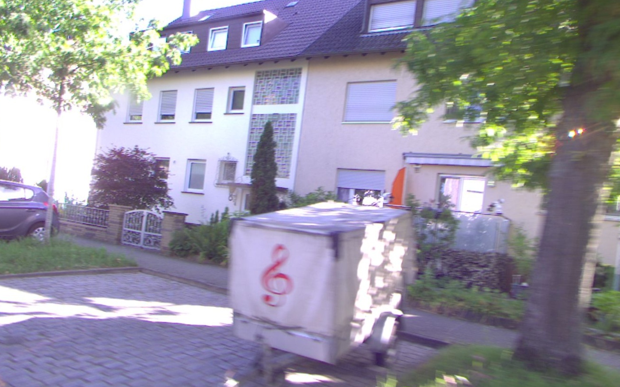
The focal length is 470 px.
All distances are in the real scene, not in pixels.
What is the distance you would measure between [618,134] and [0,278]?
28.0ft

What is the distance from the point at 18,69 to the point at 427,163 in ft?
33.0

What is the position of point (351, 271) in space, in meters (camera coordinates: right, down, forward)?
(0.38, 0.68, 4.15)

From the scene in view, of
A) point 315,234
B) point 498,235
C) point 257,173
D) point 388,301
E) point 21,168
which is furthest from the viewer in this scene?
point 21,168

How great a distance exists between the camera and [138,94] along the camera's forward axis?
971cm

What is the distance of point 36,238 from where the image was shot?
31.5ft

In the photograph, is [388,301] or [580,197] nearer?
[580,197]

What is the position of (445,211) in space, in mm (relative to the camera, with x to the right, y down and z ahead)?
(3445, 447, 11726)

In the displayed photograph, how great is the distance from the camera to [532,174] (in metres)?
5.78

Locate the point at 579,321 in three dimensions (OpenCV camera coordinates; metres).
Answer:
(2.57, 1.17, 4.26)

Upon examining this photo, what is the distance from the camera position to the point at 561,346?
4.24m

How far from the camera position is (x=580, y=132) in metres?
4.37

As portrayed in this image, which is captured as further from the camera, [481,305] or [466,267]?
[466,267]

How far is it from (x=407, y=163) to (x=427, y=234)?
106 inches

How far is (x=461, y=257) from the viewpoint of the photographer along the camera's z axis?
11.5m

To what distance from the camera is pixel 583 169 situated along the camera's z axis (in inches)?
170

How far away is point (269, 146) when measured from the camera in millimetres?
14614

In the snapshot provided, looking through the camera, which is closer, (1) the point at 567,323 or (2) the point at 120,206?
(1) the point at 567,323

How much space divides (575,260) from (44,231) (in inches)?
372

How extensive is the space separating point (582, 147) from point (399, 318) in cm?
248

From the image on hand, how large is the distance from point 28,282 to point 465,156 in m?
10.7

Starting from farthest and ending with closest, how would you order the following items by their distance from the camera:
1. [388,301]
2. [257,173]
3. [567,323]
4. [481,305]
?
[257,173] → [481,305] → [388,301] → [567,323]

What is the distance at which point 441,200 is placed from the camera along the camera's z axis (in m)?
13.7
